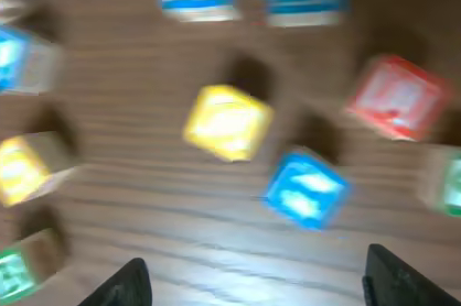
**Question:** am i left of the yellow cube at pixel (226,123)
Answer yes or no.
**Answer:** no

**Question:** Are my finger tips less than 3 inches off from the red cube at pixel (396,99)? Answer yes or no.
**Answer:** no

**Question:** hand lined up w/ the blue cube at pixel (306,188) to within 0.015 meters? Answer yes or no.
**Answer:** no

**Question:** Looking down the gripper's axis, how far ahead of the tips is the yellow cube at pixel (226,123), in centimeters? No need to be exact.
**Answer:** approx. 9 centimeters

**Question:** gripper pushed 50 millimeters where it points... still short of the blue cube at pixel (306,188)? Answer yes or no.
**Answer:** yes

